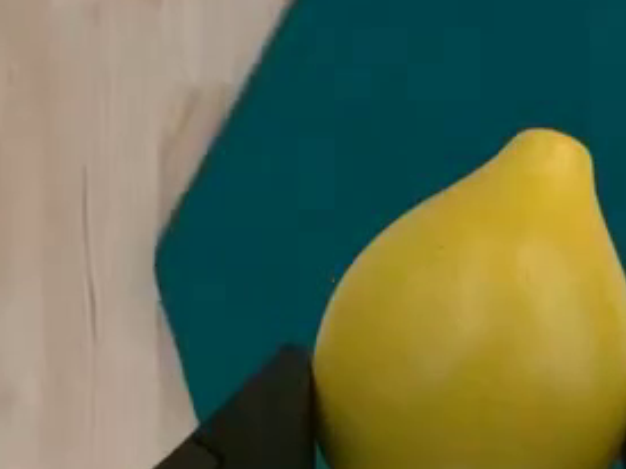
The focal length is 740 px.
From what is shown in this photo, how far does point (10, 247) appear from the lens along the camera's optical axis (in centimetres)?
29.6

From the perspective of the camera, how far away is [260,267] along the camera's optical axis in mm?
271

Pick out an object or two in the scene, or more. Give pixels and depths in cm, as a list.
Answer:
- yellow lemon (474, 385): 8.0 cm

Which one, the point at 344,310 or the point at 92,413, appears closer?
the point at 344,310

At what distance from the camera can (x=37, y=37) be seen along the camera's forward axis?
0.30 m

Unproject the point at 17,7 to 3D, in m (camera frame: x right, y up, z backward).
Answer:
(-0.111, 0.086, -0.300)

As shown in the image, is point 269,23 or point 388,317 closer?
point 388,317

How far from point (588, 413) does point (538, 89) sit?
7.63 inches

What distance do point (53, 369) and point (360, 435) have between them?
22.7 centimetres

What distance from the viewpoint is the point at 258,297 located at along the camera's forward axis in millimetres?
270

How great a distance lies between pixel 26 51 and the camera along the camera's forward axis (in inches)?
11.74

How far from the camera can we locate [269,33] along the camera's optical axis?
0.28 m

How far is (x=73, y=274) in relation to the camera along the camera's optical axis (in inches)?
11.40

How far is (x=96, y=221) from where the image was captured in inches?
11.36

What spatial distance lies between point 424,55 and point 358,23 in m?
0.03

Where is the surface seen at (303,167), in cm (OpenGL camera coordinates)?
(-0.2, 2.4, -27.0)
